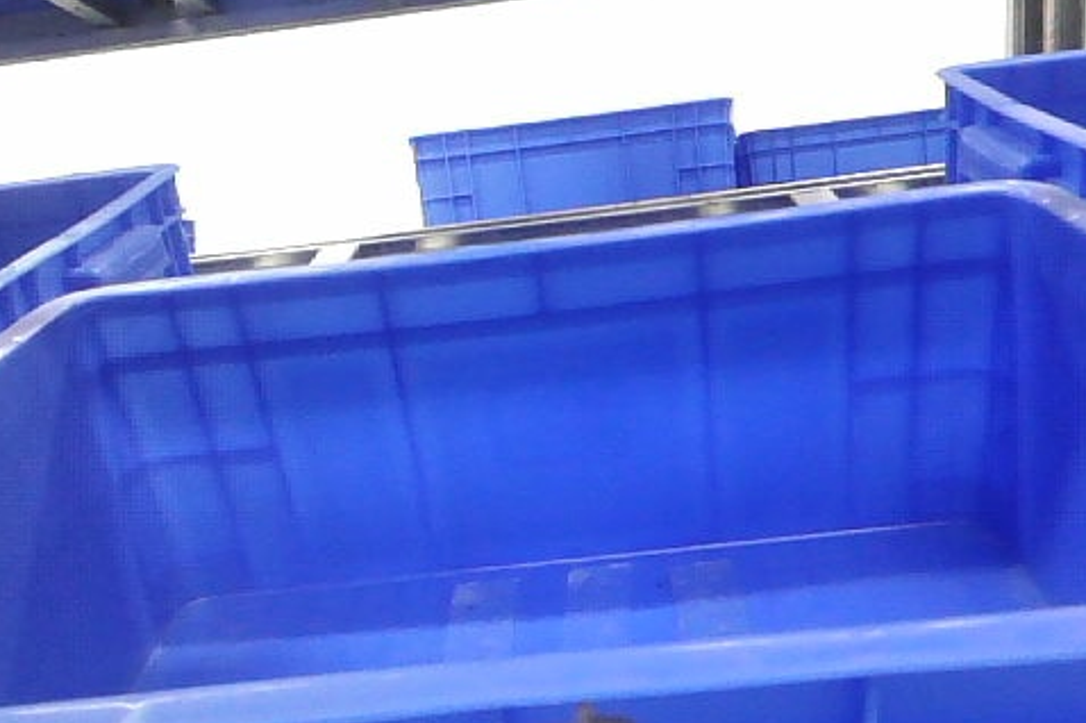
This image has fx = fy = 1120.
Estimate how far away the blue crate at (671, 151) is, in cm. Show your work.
Physical size ≈ 42.9 cm
Edge pixels: (419, 182), (735, 142)
Apparent size = √((735 − 419)² + (182 − 142)²) = 319 px
Depth = focal length × physical size ÷ apparent size = 1120 × 42.9 ÷ 319 = 150.6 cm
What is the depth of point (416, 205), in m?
1.562
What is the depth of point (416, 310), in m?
0.495
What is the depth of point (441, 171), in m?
1.522
